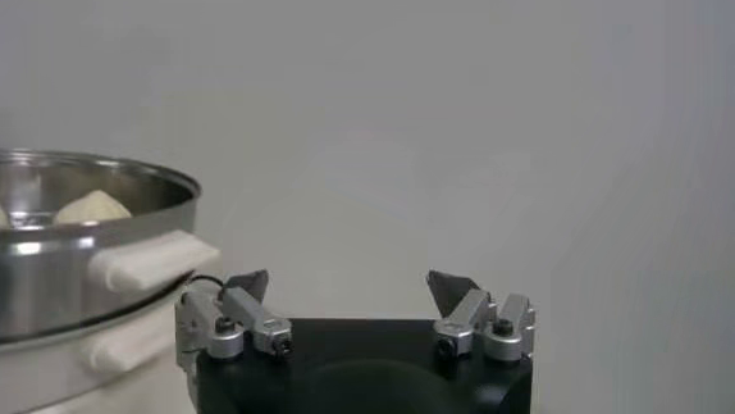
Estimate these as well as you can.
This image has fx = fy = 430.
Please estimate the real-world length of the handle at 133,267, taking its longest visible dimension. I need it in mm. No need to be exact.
87 mm.
